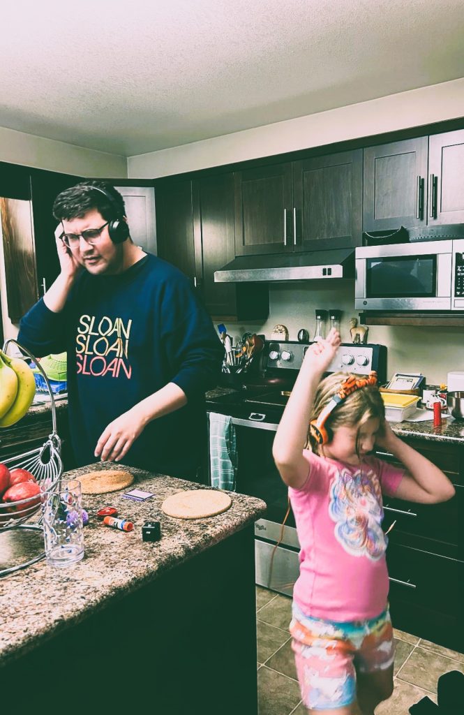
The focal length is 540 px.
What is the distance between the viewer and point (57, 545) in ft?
3.63

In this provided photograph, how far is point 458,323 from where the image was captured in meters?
2.46

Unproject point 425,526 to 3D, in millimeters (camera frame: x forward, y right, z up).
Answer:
(2312, 828, -722)

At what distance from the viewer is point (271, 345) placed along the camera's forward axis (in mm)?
3490

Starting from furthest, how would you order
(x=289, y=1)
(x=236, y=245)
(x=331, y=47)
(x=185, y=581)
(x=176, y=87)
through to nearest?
1. (x=236, y=245)
2. (x=176, y=87)
3. (x=331, y=47)
4. (x=289, y=1)
5. (x=185, y=581)

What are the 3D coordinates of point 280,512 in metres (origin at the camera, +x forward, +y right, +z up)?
(2.79, 0.25, -0.80)

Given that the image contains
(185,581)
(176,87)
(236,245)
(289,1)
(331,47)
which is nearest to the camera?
(185,581)

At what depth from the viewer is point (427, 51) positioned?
243 centimetres

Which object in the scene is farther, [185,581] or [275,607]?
[275,607]

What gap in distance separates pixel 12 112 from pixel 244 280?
5.59 feet

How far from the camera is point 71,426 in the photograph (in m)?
1.85

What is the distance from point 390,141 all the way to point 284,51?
66 cm

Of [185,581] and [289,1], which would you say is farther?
[289,1]

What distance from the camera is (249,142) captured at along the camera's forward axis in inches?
142

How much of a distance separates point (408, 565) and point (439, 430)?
61cm

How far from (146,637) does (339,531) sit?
49cm

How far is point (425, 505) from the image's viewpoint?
7.55ft

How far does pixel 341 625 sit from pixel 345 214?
84.2 inches

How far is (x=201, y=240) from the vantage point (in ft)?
11.5

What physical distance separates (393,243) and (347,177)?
0.47 meters

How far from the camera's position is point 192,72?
2629mm

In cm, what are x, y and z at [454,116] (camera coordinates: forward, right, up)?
(279, 115, 125)

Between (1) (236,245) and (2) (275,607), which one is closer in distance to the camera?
(2) (275,607)
